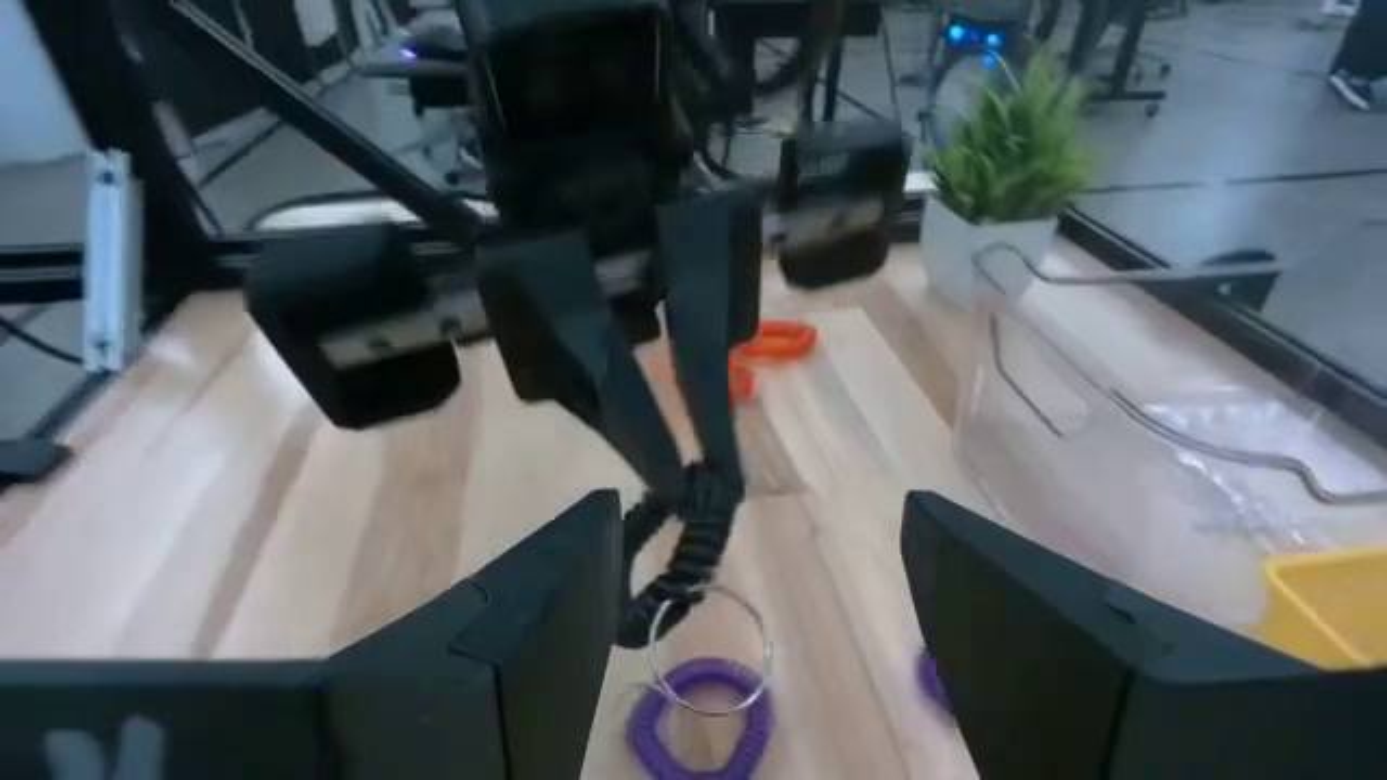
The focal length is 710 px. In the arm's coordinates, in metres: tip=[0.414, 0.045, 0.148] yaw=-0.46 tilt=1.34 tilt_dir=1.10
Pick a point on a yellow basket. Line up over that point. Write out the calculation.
Yellow basket: at (1327, 586)
Spot straight below the gripper: below the image
Offset right in the image ≈ 0.212 m
Offset up in the image ≈ 0.084 m
Image right, in the arm's axes = (cos(yaw), sin(yaw)) = (cos(-0.46), sin(-0.46)) = (0.896, -0.444)
Image up, in the arm's axes = (-sin(yaw), cos(yaw)) = (0.444, 0.896)
Move = offset right · image right + offset up · image up = 0.212 · (0.896, -0.444) + 0.084 · (0.444, 0.896) = (0.227, -0.019) m
Target = tip + move = (0.414, 0.045) + (0.227, -0.019) = (0.641, 0.026) m
Distance to move = √(0.227² + (-0.019)²) = 0.228 m
Lined up already (within 0.02 m)? 0.228 ≥ 0.02, so no
